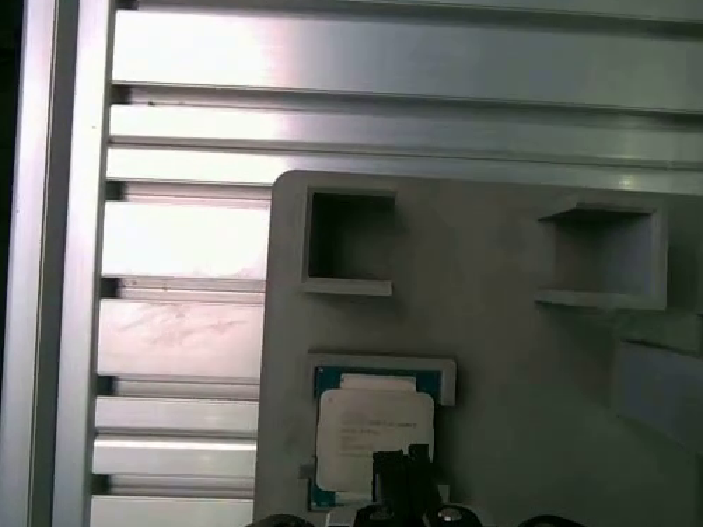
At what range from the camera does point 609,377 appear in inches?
8.79

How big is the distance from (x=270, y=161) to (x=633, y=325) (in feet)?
0.54

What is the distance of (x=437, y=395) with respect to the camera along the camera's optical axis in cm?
21.1

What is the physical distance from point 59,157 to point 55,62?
0.131 ft

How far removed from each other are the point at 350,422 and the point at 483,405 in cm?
5.6

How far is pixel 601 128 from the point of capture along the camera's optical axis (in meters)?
0.23

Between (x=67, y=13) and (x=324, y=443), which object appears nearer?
(x=324, y=443)

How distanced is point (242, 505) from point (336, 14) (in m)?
0.21

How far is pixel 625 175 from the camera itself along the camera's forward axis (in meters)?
0.23

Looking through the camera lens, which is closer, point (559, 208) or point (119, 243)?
point (559, 208)

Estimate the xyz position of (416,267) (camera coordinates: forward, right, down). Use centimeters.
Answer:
(22.4, 2.6, 0.1)

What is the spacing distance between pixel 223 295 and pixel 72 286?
62 millimetres

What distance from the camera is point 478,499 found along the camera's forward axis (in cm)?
22.3

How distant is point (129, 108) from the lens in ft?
0.76

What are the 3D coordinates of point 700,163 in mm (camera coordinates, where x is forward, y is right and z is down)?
(233, 151, -43)

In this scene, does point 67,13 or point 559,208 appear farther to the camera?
point 67,13

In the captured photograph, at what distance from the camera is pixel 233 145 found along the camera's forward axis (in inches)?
9.17

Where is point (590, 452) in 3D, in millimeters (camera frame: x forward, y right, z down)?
(223, 97, 77)

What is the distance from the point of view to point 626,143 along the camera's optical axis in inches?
9.16

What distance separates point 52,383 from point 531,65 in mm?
239

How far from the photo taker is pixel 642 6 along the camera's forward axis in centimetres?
23.3
